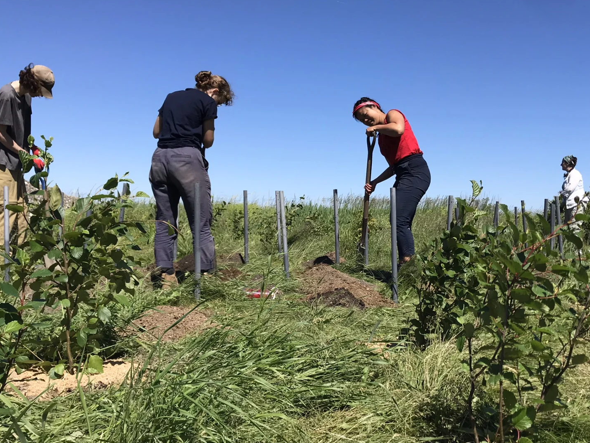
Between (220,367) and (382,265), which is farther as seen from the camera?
(382,265)

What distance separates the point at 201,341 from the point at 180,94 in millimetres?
2425

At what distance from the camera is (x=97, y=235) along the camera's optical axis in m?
2.21

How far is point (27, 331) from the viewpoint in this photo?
2.25m

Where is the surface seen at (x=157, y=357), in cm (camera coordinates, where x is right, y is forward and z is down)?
(-65, 238, 65)

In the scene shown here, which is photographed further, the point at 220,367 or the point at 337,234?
the point at 337,234

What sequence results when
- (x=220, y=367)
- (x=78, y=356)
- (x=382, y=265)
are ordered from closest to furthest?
(x=220, y=367) → (x=78, y=356) → (x=382, y=265)

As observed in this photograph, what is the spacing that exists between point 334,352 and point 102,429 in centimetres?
112

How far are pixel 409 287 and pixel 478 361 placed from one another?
2.90 m

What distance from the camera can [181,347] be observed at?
256 centimetres

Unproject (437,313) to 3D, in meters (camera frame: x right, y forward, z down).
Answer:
(0.87, 2.90, 0.56)

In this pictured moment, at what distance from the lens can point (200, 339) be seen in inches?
93.3

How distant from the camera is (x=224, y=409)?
1.78 meters

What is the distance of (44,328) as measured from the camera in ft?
7.54

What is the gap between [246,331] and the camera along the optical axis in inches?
99.7

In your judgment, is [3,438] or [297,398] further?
[297,398]

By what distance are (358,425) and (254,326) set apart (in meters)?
0.85

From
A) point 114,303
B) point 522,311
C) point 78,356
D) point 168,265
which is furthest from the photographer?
point 168,265

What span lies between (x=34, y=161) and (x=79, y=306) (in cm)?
99

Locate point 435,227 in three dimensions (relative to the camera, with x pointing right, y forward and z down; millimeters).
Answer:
(2531, 8681, 115)

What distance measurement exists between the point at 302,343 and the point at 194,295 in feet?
5.60

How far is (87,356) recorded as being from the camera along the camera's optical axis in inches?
100.0

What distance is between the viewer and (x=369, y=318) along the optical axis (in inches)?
136
